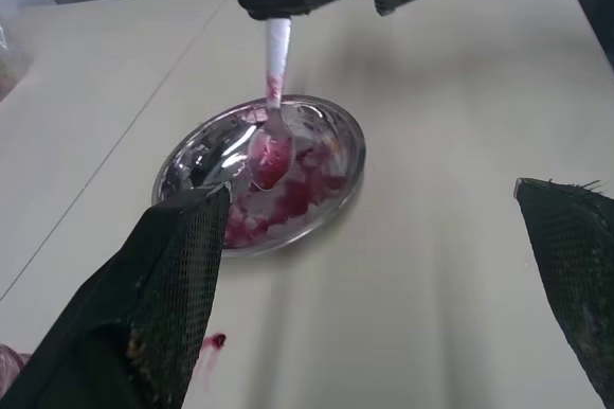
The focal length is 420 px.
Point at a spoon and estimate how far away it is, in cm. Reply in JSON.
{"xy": [271, 144], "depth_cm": 26.8}
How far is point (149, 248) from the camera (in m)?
0.065
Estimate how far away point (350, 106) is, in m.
0.324
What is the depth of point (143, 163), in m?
0.327
